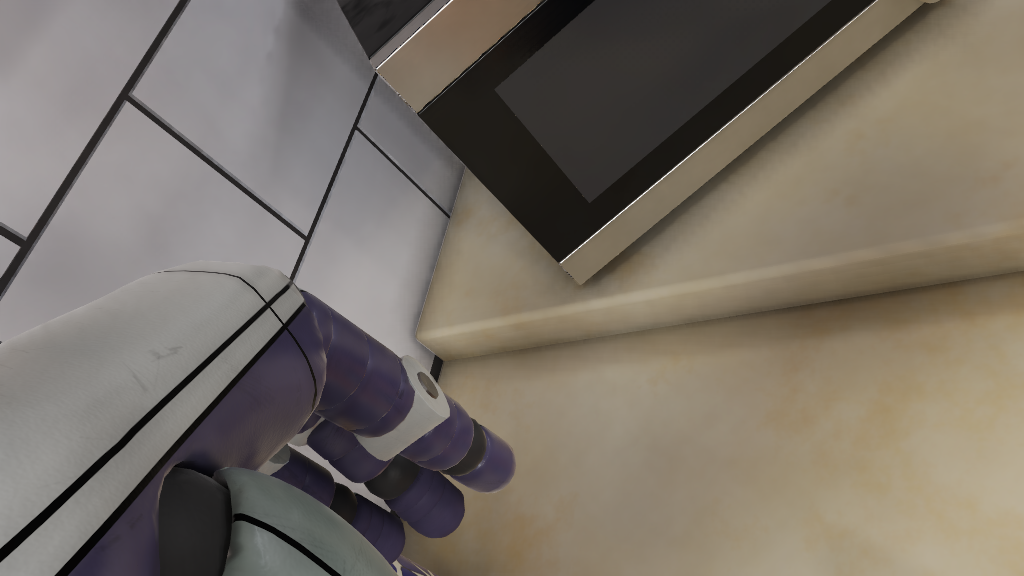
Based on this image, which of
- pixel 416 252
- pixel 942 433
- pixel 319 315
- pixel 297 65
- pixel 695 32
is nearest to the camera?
pixel 319 315

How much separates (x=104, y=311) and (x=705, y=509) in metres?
0.562

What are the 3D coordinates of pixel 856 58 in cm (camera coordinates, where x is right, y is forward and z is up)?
(28.5, 66.9, 19.0)

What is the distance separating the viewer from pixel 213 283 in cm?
11.0

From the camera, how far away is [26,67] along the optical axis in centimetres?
56.7

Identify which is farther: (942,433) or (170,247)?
(170,247)

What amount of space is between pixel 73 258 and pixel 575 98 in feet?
1.241

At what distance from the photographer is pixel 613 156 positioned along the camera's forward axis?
2.109 feet

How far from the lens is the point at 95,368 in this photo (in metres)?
0.080

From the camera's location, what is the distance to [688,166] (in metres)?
0.674

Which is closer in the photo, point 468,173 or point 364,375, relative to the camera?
point 364,375

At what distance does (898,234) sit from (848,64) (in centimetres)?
17.6

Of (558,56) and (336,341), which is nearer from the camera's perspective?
(336,341)

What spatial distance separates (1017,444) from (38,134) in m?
0.681

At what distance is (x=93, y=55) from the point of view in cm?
60.9

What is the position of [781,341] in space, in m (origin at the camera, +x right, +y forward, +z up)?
(0.213, 0.639, -0.042)

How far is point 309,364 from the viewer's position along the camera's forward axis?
0.376 feet

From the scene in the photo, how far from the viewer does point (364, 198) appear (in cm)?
81.6

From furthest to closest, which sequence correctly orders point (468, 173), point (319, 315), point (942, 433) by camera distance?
point (468, 173) → point (942, 433) → point (319, 315)

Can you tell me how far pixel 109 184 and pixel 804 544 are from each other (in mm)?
559

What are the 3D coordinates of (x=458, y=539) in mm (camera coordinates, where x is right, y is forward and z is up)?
(-48, 718, -224)

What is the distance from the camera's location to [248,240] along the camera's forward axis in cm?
69.4
